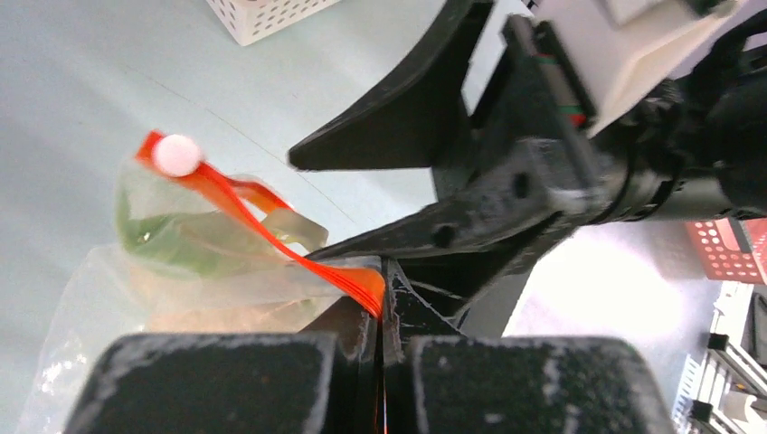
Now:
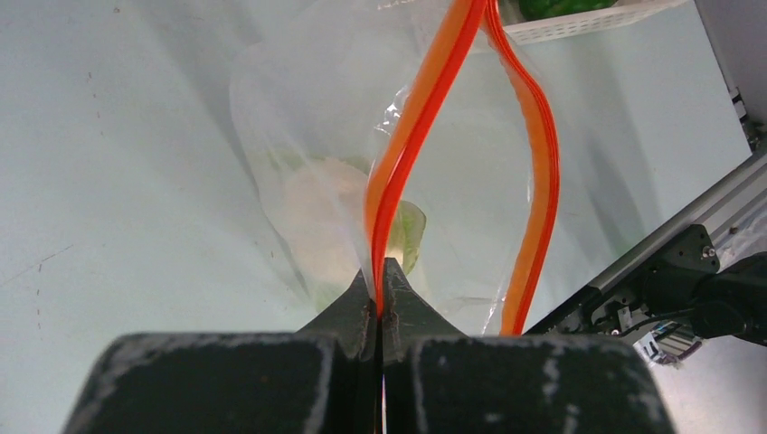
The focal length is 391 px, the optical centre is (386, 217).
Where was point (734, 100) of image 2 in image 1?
[530, 6]
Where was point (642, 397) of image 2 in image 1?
on the gripper
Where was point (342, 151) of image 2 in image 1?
hidden
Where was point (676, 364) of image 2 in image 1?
[571, 235]
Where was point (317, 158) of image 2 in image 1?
hidden
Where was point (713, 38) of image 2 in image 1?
out of view
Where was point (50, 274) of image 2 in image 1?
out of view
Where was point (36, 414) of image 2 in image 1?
out of view
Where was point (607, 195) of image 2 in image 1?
hidden
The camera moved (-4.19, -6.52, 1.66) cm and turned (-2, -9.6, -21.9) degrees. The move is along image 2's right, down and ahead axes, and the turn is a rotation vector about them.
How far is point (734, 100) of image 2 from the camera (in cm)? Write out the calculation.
In image 1: (530, 6)
Lens distortion: small
Without the rotation = (530, 6) rotated by (2, 9.6, 21.9) degrees = (695, 57)
Disparity in y = 57 - 100 = -43 px
Pixels from centre = 57 - 217 = -160 px
Depth = (focal length · move down - pixels from centre · move ahead) / disparity = (391 · (-6.52) - (-160) · 1.66) / (-43) = (-2549.32 - (-265.6)) / (-43) = -2283.72 / (-43) = 53.1 cm
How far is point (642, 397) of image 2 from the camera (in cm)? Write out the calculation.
In image 1: it moves with the camera, so can't triangulate
Estimated depth ≈ 3.1 cm
